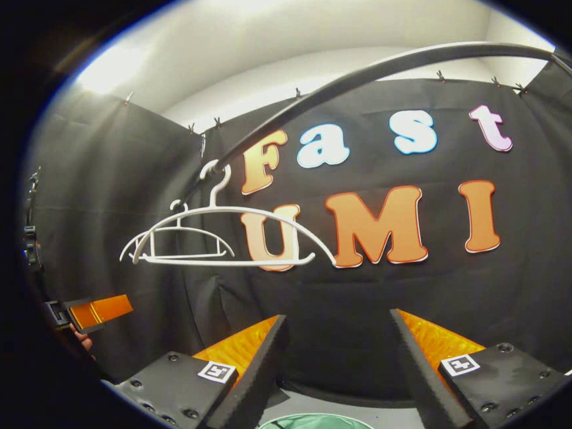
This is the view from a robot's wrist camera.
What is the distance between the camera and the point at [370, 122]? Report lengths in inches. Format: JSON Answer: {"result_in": 31.2}
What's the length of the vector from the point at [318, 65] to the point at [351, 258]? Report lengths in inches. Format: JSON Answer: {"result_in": 82.8}
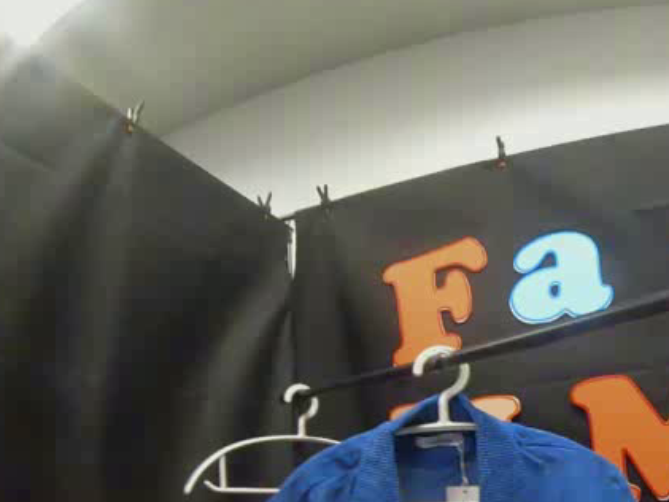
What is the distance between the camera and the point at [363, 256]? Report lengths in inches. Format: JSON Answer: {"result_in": 55.9}
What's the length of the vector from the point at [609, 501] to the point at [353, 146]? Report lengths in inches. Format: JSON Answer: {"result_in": 84.0}
